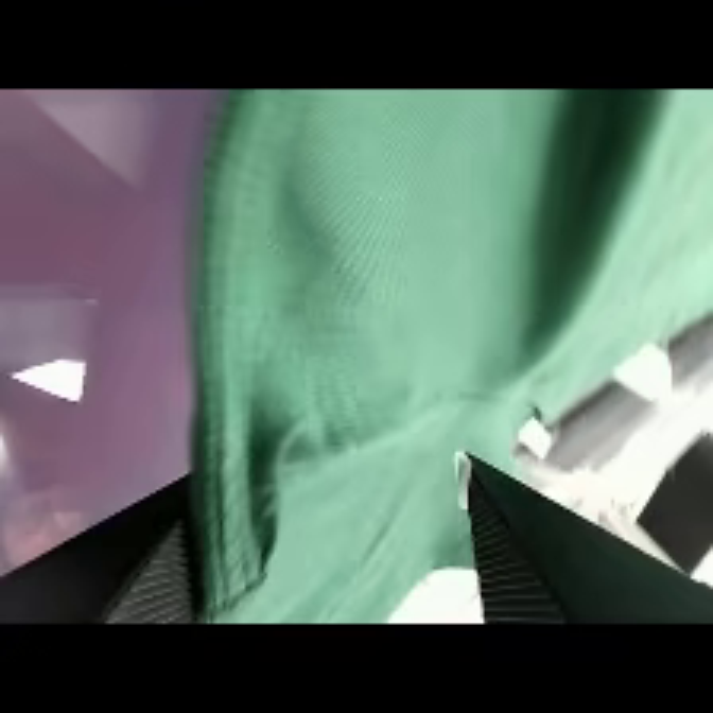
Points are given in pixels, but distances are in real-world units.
How far are the point at (705, 431) and the point at (705, 437) from each other?
=> about 0.013 m
camera to the point at (701, 424) distance pls
=> about 0.660 m
What's the straight distance from the point at (701, 424) over to the point at (663, 482)?
=> about 0.062 m
Tell me how far into the scene the point at (663, 482) sits, measured from the camera.
=> about 0.683 m
What is the distance between the camera and the point at (705, 437)?
=> about 0.694 m
